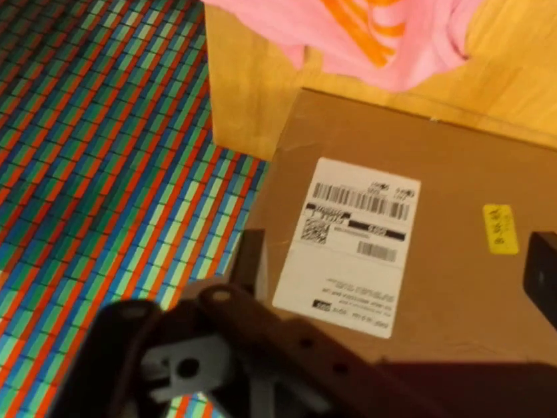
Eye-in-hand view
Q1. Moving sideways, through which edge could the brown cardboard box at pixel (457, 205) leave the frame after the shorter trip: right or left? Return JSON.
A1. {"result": "right"}

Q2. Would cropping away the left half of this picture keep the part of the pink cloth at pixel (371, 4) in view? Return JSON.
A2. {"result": "yes"}

